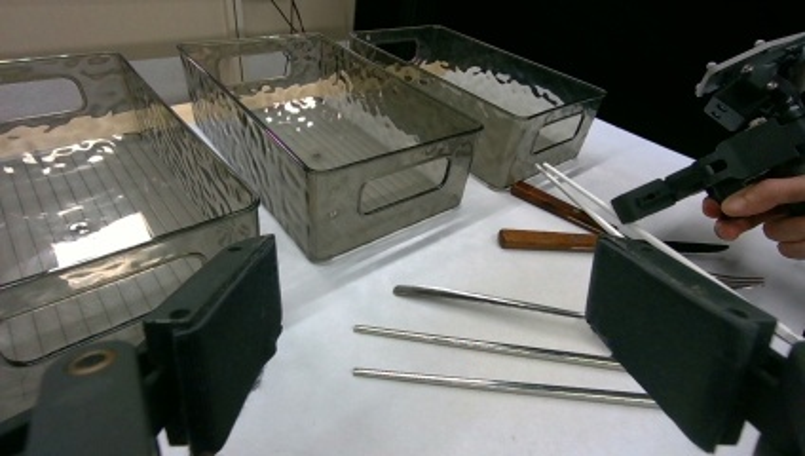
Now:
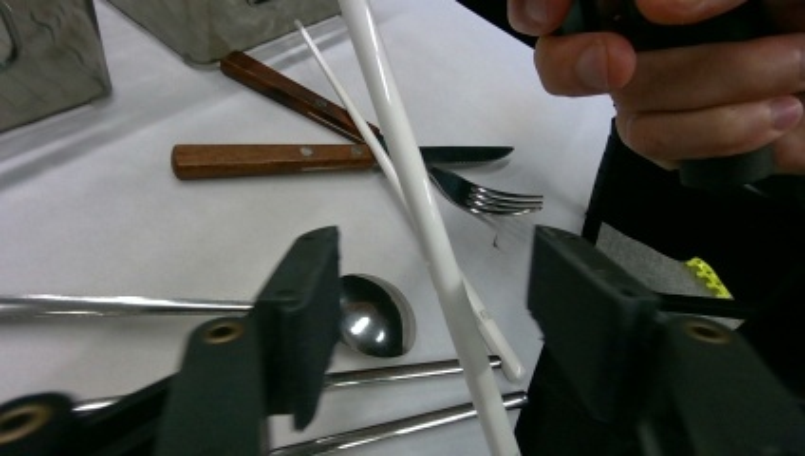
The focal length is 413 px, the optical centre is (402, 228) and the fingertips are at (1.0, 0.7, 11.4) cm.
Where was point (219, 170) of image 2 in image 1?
[525, 244]
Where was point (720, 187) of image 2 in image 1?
out of view
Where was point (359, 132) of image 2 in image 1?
[603, 228]
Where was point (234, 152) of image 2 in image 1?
[534, 235]
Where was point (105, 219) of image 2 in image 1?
[471, 263]
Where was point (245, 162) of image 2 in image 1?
[540, 240]
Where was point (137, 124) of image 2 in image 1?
[474, 219]
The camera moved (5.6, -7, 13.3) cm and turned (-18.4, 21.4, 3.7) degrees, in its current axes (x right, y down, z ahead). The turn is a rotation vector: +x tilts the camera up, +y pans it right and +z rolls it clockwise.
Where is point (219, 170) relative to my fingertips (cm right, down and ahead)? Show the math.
Match in image 1: (525, 244)
Lens distortion: small
Corrected for the turn = (525, 244) rotated by (18.4, -21.4, -3.7) degrees = (364, 106)
Disparity in x = 364 - 219 = 145 px
Pixels from centre = 364 - 402 = -38 px
Depth = (focal length · move right - pixels from centre · move ahead) / disparity = (413 · 5.6 - (-38) · 13.3) / 145 = (2312.8 - (-505.4)) / 145 = 2818.2 / 145 = 19.4 cm
Right of the camera = (x - centre x) · depth / focal length = (219 - 402) · 19.4 / 413 = -8.6 cm
Down from the camera = (y - centre y) · depth / focal length = (170 - 228) · 19.4 / 413 = -2.7 cm
Offset = (right, down, depth) - fingertips = (-8.6, -2.7, 19.4) - (1.0, 0.7, 11.4) = (-9.6, -3.4, 8.0) cm
Would the fingertips close on that exact spot? no
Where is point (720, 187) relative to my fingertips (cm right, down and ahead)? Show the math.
Match in image 1: out of view, so can't triangulate
Estimated depth ≈ 13.0 cm
Right of the camera = (x - centre x) · depth / focal length = (720 - 402) · 13.0 / 413 = 10.0 cm
Down from the camera = (y - centre y) · depth / focal length = (187 - 228) · 13.0 / 413 = -1.3 cm
Offset = (right, down, depth) - fingertips = (10.0, -1.3, 13.0) - (1.0, 0.7, 11.4) = (9.0, -2.0, 1.6) cm
Would the fingertips close on that exact spot? no
